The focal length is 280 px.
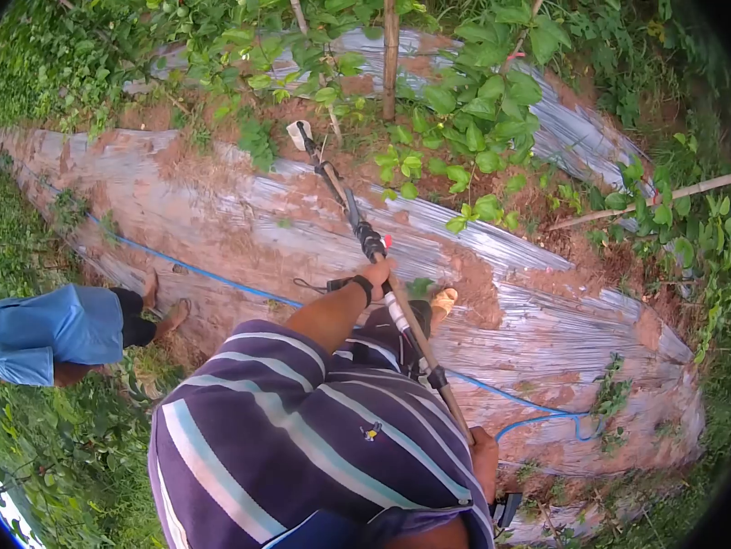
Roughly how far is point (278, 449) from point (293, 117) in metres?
1.463

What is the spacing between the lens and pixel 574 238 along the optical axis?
1157 mm

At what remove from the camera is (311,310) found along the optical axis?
421 millimetres

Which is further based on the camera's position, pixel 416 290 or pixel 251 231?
pixel 251 231

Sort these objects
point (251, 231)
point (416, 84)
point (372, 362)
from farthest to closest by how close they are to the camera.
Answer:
point (251, 231) → point (416, 84) → point (372, 362)

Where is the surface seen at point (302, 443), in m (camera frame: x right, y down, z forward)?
(-0.041, 0.116, 0.165)

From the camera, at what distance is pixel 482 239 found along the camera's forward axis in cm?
117.4

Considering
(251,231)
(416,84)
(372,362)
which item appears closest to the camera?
(372,362)

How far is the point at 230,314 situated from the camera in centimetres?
131.7

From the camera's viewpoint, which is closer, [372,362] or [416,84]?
[372,362]

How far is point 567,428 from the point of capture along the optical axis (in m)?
1.184

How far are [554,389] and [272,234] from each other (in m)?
1.676

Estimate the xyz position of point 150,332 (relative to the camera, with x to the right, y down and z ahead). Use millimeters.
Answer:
(-1042, 297, 1060)

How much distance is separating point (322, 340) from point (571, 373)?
145.1cm

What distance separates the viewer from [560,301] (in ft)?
3.851

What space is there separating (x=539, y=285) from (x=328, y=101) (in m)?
1.226

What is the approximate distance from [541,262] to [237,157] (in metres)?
1.629

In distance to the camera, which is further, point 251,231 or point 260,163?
point 251,231

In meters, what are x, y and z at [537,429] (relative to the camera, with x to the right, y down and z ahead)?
(0.965, 0.864, 1.181)

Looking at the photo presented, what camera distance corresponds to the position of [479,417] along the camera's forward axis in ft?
4.023

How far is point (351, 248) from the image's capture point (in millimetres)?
1297

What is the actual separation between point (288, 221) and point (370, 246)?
71.9 cm

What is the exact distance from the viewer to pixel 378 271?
63.7 cm
